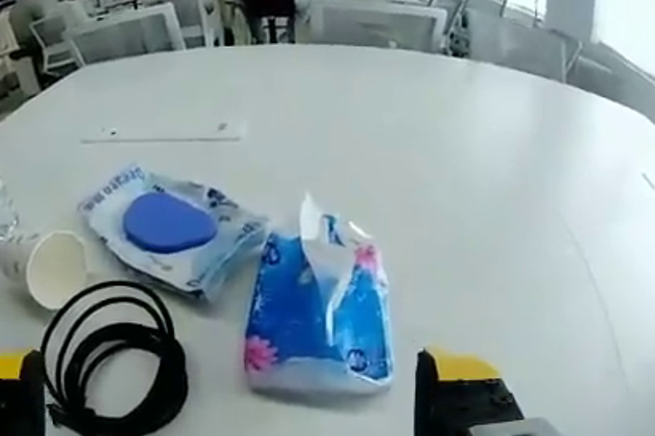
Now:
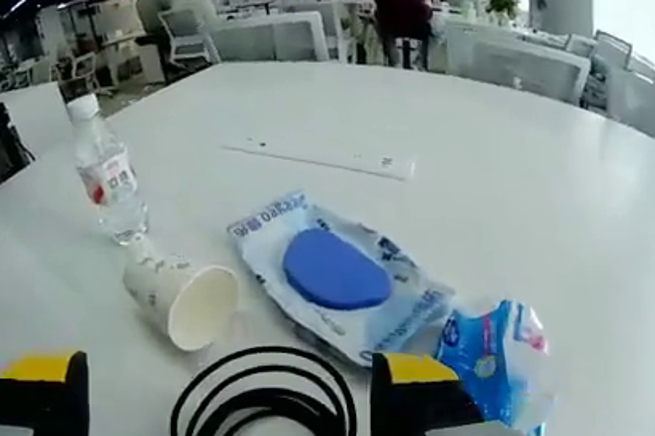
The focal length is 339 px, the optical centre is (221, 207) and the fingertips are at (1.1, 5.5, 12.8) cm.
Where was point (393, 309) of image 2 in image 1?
[217, 244]
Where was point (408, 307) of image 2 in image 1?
[230, 240]
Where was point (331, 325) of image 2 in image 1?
[161, 264]
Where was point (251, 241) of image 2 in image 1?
[97, 212]
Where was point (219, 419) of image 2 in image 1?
[82, 358]
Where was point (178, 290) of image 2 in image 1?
[30, 254]
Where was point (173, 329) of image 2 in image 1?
[33, 289]
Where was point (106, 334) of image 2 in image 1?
out of view
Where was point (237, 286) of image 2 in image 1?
[84, 250]
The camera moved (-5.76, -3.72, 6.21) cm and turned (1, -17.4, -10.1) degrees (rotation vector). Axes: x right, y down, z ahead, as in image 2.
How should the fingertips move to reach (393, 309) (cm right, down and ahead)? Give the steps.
Same point in image 1: (217, 244)
Lens distortion: too large to triangulate
Depth by eye ≈ 24.9 cm
Right of the camera ≈ 14.4 cm
Down from the camera ≈ 8.5 cm
Offset = (right, down, depth) - fingertips = (14.4, 8.5, 24.9) - (1.1, 5.5, 12.8) = (13.3, 3.0, 12.1) cm
Between the fingers? no
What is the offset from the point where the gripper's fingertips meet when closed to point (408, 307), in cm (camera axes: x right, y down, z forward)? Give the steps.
Same point in image 1: (230, 240)
Lens distortion: too large to triangulate
Depth by eye ≈ 24.3 cm
Right of the camera ≈ 15.5 cm
Down from the camera ≈ 8.3 cm
Offset = (right, down, depth) - fingertips = (15.5, 8.3, 24.3) - (1.1, 5.5, 12.8) = (14.4, 2.8, 11.5) cm
Between the fingers? no
